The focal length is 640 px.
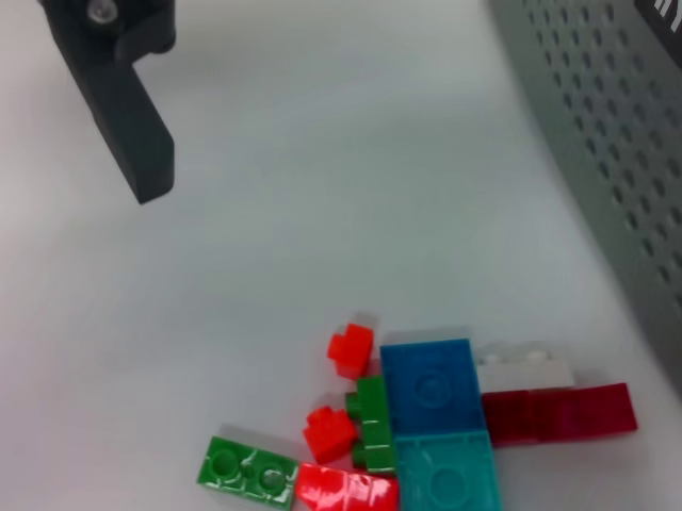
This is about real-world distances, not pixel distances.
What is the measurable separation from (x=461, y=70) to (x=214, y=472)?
197mm

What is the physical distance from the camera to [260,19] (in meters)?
0.306

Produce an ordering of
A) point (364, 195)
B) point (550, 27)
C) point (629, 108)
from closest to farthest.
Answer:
point (629, 108), point (550, 27), point (364, 195)

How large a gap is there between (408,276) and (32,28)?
0.703 feet

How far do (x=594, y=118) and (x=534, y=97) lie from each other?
0.044 metres

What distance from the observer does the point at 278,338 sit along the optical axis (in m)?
0.239

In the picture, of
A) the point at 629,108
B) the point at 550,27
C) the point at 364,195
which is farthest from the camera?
the point at 364,195

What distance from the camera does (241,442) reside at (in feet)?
0.735

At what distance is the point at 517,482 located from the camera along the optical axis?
0.714ft

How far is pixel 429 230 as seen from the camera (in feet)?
0.843

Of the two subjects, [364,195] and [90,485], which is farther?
[364,195]

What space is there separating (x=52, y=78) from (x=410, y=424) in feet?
0.720

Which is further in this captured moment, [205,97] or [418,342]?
[205,97]

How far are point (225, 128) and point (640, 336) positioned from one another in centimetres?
18.5

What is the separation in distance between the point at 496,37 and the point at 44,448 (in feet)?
0.779

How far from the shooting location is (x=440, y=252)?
253mm

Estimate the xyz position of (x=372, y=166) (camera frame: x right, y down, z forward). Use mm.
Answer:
(11, -39, 271)

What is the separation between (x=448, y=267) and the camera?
25.0 centimetres

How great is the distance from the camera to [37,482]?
220mm

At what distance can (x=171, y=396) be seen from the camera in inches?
9.11

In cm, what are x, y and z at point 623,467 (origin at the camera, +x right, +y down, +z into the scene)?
(9.3, 7.0, 21.9)

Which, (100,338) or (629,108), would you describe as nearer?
(629,108)

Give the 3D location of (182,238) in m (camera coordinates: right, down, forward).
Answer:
(-0.065, -0.008, 0.258)
